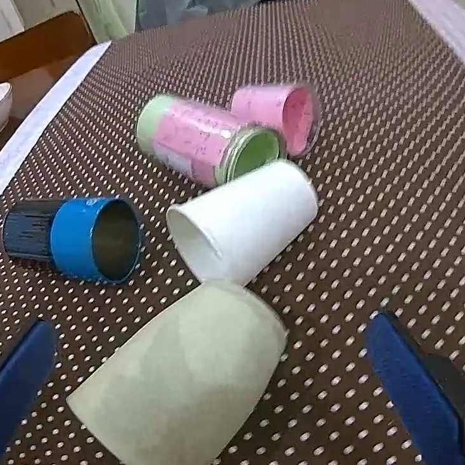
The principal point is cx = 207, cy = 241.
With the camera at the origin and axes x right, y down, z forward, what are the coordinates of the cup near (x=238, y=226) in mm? 17, 10, 234
